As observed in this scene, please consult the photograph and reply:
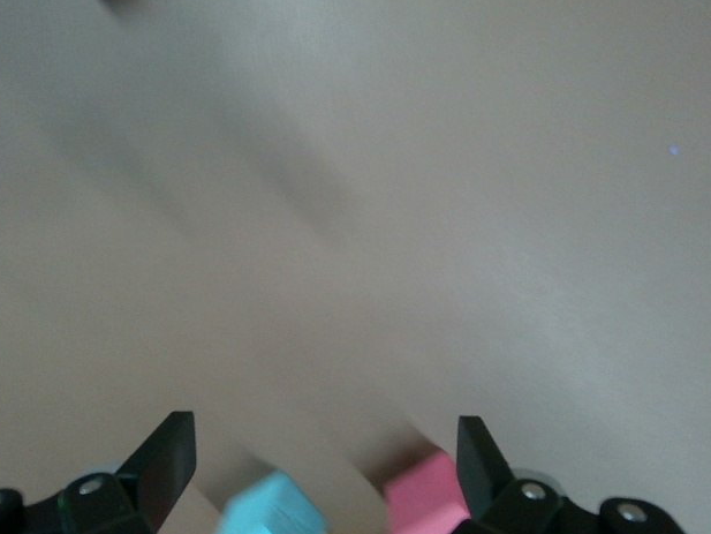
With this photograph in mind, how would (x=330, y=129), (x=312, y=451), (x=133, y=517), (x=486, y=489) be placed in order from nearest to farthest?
(x=133, y=517) → (x=486, y=489) → (x=330, y=129) → (x=312, y=451)

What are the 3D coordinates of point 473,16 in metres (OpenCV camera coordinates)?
(0.078, -0.167, 0.297)

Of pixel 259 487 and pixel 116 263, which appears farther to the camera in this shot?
pixel 259 487

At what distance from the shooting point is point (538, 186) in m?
0.32

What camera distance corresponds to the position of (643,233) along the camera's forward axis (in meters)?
0.32

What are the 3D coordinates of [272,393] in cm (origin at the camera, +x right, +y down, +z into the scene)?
(-6.7, 10.2, 35.8)

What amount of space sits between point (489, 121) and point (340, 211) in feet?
0.40

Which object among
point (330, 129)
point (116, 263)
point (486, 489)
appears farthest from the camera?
point (116, 263)

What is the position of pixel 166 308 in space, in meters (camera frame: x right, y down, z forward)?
(-0.148, 0.033, 0.349)

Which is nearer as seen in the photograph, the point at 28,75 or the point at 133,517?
the point at 133,517

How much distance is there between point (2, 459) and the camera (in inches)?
15.10

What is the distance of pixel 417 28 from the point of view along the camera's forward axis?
30.0 cm

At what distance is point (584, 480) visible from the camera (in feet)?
1.18

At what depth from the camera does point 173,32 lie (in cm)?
30.9

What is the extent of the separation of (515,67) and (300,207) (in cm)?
17.7

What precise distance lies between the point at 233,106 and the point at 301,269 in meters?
0.13

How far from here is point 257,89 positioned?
31.3 cm

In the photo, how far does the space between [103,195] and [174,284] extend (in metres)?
0.08

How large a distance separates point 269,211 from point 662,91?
0.28 metres

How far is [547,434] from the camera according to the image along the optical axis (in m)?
0.35

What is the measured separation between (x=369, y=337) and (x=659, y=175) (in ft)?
0.78

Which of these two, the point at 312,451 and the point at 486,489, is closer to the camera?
the point at 486,489

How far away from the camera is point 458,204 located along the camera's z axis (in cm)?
32.1
